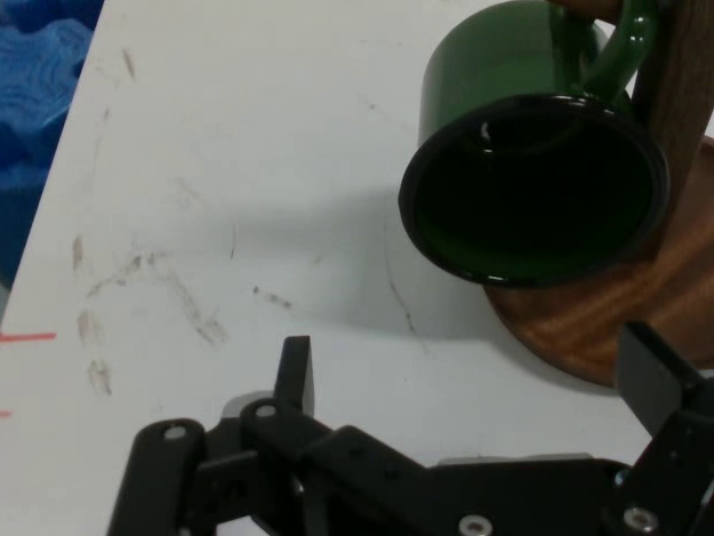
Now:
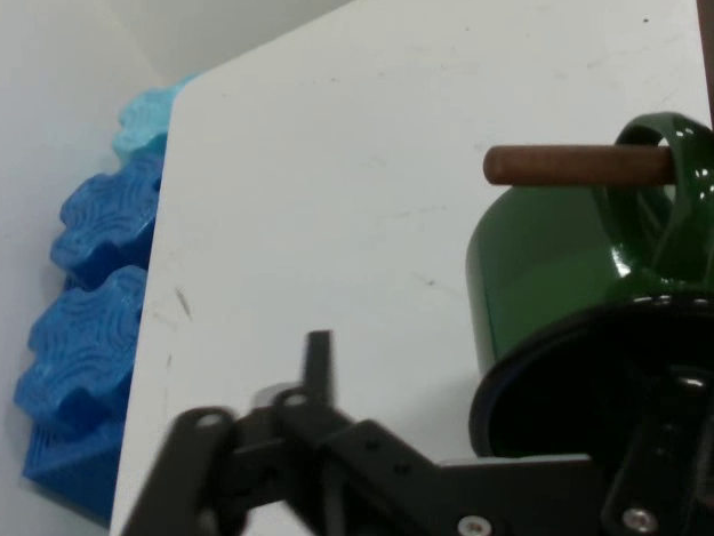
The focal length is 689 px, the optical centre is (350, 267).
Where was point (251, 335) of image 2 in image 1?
[193, 110]
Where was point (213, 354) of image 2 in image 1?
[152, 118]
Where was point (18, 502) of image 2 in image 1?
out of view
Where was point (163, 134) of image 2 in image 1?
out of view
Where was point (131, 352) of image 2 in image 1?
[62, 101]
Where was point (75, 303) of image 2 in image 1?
[8, 41]
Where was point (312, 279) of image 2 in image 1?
[262, 76]
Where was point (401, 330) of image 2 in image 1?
[336, 139]
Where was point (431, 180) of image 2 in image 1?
[394, 17]
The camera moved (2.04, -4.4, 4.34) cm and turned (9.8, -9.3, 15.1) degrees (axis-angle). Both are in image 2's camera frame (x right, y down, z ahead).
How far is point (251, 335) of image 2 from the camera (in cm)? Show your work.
Same point in image 1: (193, 110)
Lens distortion: small
With the camera's turn undone = (193, 110) rotated by (-9.8, 9.3, -15.1) degrees = (290, 261)
Shift in y = 261 - 335 = -74 px
Pixels from centre = 261 - 267 = -6 px
Depth = (focal length × move down - pixels from centre × move ahead) / shift = (689 × (-4.4) - (-6) × 4.34) / (-74) = (-3031.6 - (-26.04)) / (-74) = -3005.56 / (-74) = 40.6 cm
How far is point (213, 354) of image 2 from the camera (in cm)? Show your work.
Same point in image 1: (152, 118)
Lens distortion: small
With the camera's turn undone = (152, 118) rotated by (-9.8, 9.3, -15.1) degrees = (255, 279)
Shift in y = 279 - 354 = -75 px
Pixels from centre = 279 - 267 = 12 px
Depth = (focal length × move down - pixels from centre × move ahead) / shift = (689 × (-4.4) - 12 × 4.34) / (-75) = (-3031.6 - 52.08) / (-75) = -3083.68 / (-75) = 41.1 cm
